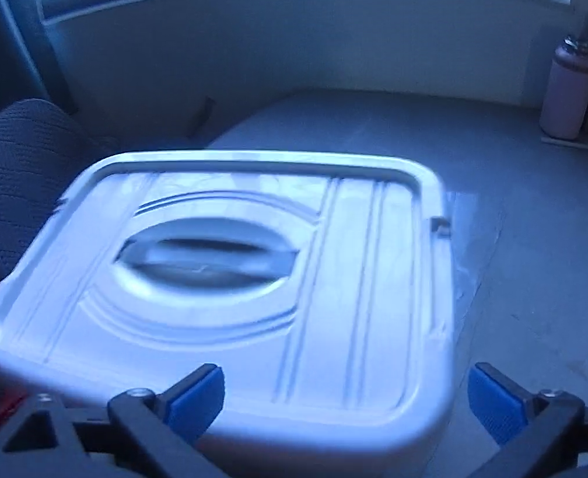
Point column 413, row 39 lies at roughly 76.2 cm from the camera.
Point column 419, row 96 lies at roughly 82.2 cm from the camera.
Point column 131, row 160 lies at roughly 37.7 cm from the camera.
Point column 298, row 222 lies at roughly 29.7 cm from the camera.
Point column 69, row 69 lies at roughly 97.9 cm from the camera.
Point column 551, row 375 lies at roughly 36.4 cm from the camera.
